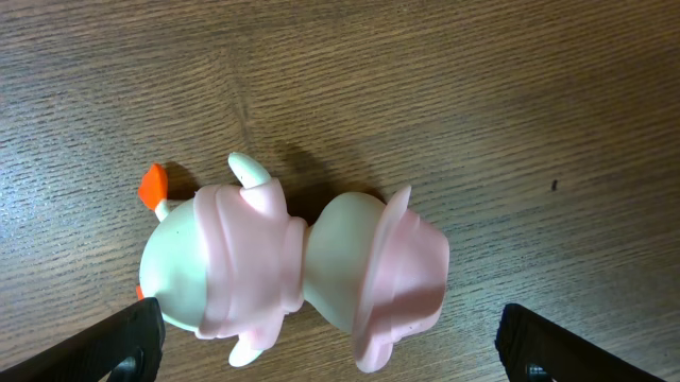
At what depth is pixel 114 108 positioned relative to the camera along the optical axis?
0.136 metres

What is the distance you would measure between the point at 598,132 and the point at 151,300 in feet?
0.656

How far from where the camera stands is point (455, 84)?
154 millimetres

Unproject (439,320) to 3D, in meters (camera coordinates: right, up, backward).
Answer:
(0.050, -0.064, -0.166)

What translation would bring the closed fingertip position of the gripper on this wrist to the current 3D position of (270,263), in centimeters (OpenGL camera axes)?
(-2.2, 1.1, -1.8)

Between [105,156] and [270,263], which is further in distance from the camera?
[105,156]

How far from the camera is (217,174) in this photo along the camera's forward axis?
0.144 metres

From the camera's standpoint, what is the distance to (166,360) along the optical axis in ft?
0.493

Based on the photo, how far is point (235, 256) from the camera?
0.354 ft

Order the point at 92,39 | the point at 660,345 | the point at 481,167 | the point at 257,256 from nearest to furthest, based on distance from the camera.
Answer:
the point at 257,256, the point at 92,39, the point at 481,167, the point at 660,345

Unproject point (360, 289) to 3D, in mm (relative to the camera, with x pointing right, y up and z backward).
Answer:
(7, -30, -103)

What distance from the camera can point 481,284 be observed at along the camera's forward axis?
0.167 meters

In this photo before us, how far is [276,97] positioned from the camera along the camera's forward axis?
0.144 meters

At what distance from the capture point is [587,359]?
0.212ft

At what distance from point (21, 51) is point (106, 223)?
7.2 cm

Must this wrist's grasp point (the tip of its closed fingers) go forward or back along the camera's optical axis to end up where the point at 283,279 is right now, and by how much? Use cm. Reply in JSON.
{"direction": "forward", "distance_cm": 2.1}

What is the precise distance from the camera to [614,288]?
17.8 cm

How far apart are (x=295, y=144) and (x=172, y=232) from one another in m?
0.061

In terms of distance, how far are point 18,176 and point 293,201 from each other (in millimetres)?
108

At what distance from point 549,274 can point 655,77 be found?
4.29 inches

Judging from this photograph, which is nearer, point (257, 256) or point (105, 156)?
point (257, 256)

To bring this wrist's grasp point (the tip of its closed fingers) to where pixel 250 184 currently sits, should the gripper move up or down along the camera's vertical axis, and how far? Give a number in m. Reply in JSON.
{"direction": "up", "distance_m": 0.037}

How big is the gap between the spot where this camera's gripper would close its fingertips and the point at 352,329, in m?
0.014

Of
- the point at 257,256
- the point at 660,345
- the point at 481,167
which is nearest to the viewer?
the point at 257,256

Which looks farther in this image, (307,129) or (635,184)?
(635,184)

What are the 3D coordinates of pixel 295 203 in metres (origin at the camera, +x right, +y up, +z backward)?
(-0.018, -0.006, -0.150)

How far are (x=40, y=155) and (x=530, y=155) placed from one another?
0.691ft
